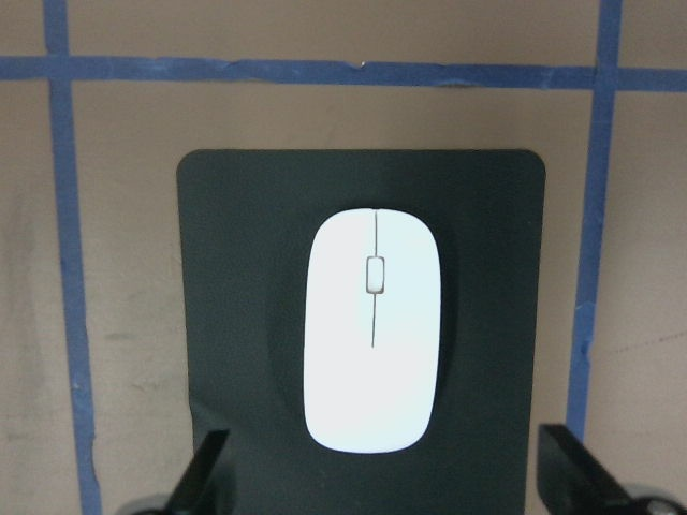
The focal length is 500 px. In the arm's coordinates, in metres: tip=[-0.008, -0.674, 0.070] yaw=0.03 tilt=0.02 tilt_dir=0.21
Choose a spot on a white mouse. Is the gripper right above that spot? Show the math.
White mouse: at (373, 327)
Going straight down, the gripper lands at: (371, 378)
Gap right in the picture ≈ 0.001 m
Gap up in the picture ≈ 0.023 m
Picture right, in the arm's axes = (cos(yaw), sin(yaw)) = (cos(0.03), sin(0.03)) = (1.000, 0.030)
Picture up, in the arm's axes = (-sin(yaw), cos(yaw)) = (-0.030, 1.000)
Move = gap right × picture right + gap up × picture up = 0.001 × (1.000, 0.030) + 0.023 × (-0.030, 1.000) = (0.000, 0.023) m
Target = tip + move = (-0.008, -0.674) + (0.000, 0.023) = (-0.008, -0.651) m
Distance to move = √(0.000² + 0.023²) = 0.023 m
Lined up (within 0.02 m)? 0.023 ≥ 0.02, so no
